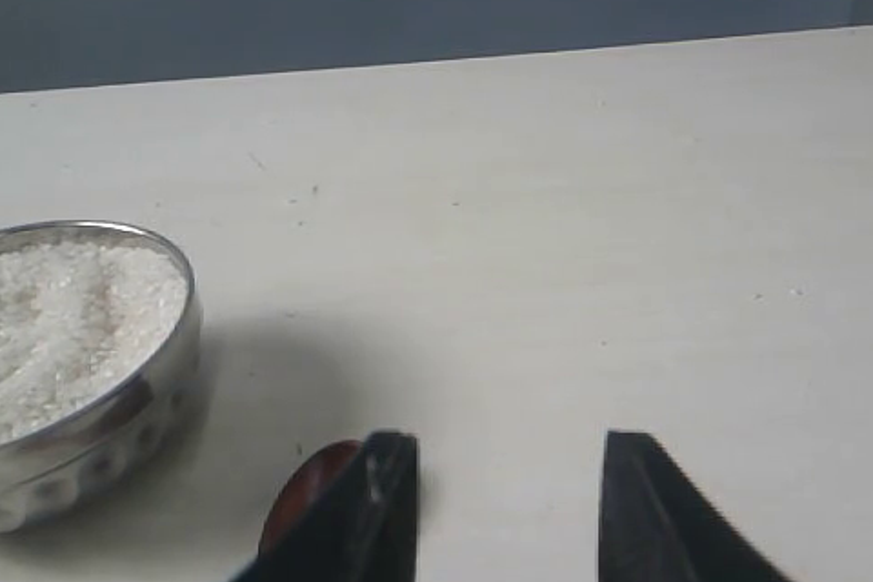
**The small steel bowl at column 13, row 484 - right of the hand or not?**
No

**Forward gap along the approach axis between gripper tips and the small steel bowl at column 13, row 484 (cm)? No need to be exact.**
Roughly 14 cm.

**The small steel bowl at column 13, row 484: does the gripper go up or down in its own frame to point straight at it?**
Down.

